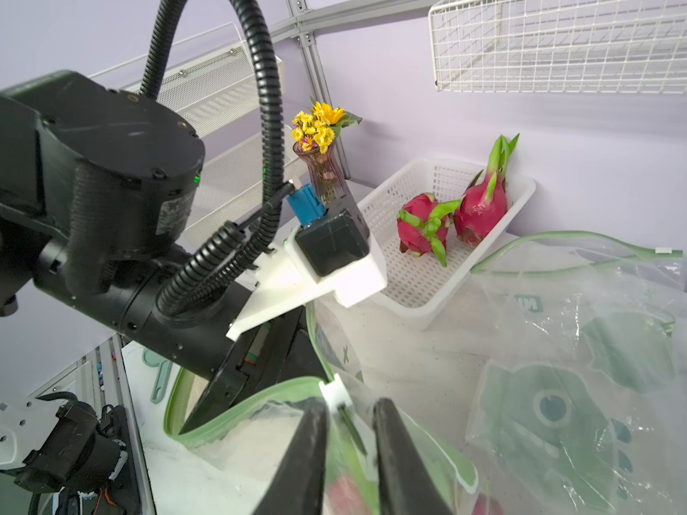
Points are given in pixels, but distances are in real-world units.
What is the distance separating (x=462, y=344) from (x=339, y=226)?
39.1 centimetres

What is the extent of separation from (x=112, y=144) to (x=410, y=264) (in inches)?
20.38

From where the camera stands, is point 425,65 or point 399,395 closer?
point 399,395

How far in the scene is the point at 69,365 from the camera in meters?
0.674

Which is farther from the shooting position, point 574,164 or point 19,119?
point 574,164

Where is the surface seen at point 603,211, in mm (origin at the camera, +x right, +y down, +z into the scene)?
(409, -67, 447)

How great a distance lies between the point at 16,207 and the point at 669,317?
0.655 m

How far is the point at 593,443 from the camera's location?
0.328 metres

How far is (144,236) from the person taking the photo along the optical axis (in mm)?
132

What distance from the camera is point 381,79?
626 millimetres

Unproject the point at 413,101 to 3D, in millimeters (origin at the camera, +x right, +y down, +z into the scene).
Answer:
(147, -304, 596)

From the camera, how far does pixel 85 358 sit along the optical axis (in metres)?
0.676

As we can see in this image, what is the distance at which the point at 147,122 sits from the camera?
0.128 meters

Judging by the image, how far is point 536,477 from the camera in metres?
0.323

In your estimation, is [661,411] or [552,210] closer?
[661,411]

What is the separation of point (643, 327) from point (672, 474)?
16.9cm

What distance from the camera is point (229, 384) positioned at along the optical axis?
145 millimetres
